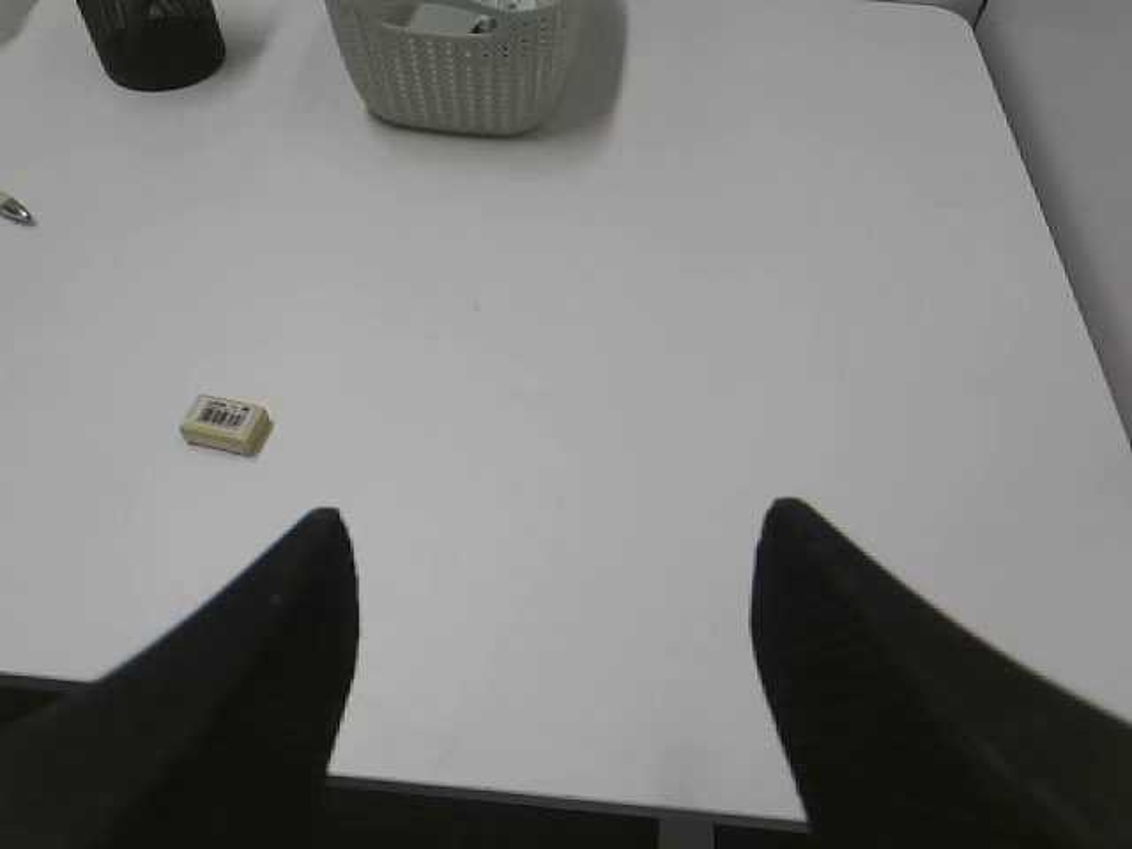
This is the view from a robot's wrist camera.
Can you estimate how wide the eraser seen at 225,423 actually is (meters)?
0.024 m

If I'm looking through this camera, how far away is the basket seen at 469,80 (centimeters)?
49.8 cm

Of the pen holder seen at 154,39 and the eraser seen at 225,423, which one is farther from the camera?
the pen holder

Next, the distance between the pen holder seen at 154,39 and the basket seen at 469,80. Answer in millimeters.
206 mm

